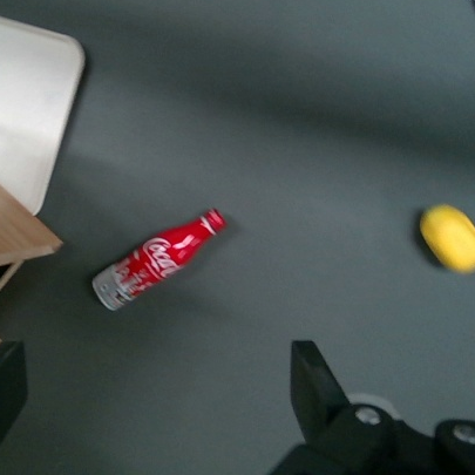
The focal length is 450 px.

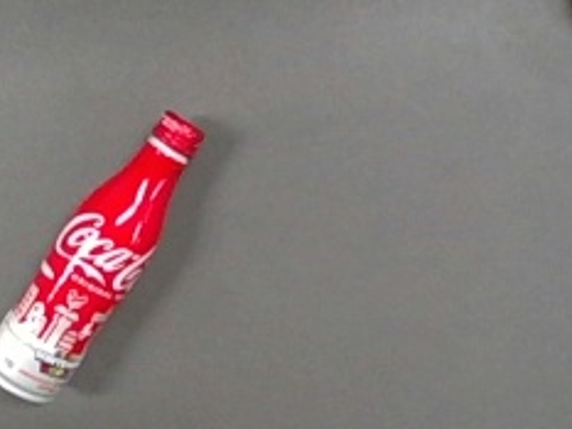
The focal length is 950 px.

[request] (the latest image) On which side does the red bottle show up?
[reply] left
